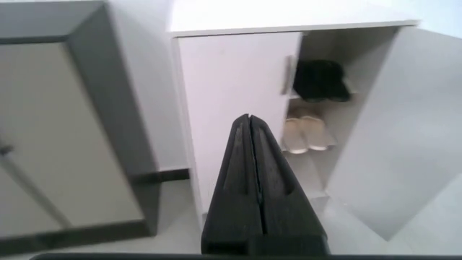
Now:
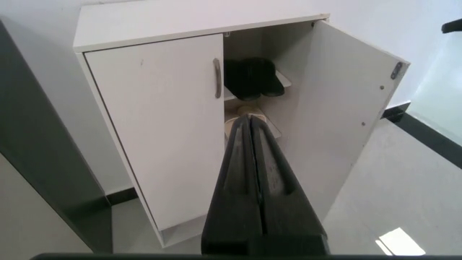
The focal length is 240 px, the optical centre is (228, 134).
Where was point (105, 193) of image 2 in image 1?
[160, 169]
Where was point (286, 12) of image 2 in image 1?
[370, 16]
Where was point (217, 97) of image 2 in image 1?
[282, 94]
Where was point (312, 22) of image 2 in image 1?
[396, 28]
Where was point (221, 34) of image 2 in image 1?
[300, 32]
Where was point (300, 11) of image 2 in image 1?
[386, 16]
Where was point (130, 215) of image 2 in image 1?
[176, 194]
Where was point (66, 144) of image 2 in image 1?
[136, 119]
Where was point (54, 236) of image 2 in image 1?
[117, 197]
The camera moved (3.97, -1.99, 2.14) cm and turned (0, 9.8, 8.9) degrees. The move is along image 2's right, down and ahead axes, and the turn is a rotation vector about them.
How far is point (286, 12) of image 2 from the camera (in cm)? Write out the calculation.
Match in image 1: (370, 16)
Lens distortion: small
Corrected for the turn = (370, 16) rotated by (0, -9.8, -8.9) degrees = (302, 9)
Parallax in x = 302 - 286 = 16 px
Pixels from centre = 302 - 228 = 74 px
Depth = (focal length × move right - pixels from centre × move ahead) / parallax = (240 × 3.97 - 74 × 2.14) / 16 = (952.8 - 158.36) / 16 = 794.44 / 16 = 49.7 cm
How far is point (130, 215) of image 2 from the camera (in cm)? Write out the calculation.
Match in image 1: (176, 194)
Lens distortion: small
Corrected for the turn = (176, 194) rotated by (0, -9.8, -8.9) degrees = (142, 208)
Parallax in x = 142 - 130 = 12 px
Pixels from centre = 142 - 228 = -86 px
Depth = (focal length × move right - pixels from centre × move ahead) / parallax = (240 × 3.97 - (-86) × 2.14) / 12 = (952.8 - (-184.04)) / 12 = 1136.84 / 12 = 94.7 cm
